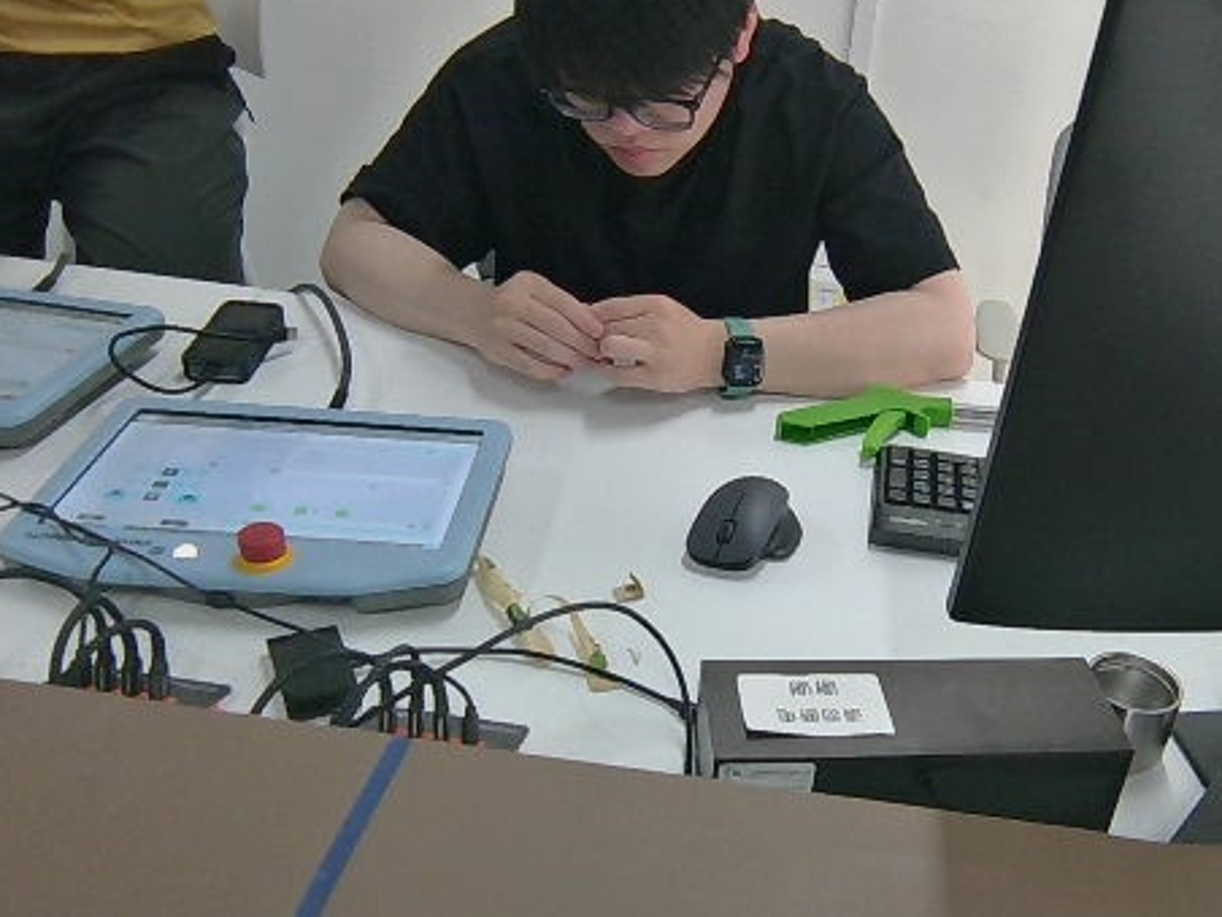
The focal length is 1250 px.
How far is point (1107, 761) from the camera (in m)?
0.67
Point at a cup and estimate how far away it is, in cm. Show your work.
Pixel: (1136, 685)
Edge pixels: (1126, 653), (1162, 747)
Span in the image = √((1162 - 1126)² + (747 - 653)²) = 101 px
True span ≈ 6.1 cm
Depth = focal length · true span / span in the image = 1250 · 6.1 / 101 = 75.5 cm
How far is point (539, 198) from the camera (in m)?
1.19
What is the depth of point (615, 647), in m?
0.80
